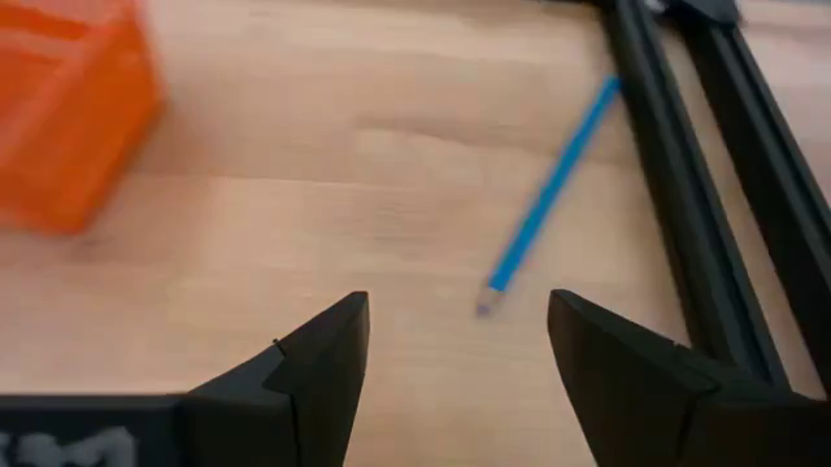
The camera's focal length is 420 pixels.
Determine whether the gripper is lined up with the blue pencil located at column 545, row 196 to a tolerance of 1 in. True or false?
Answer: false
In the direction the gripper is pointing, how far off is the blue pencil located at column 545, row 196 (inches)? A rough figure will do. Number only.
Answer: 5
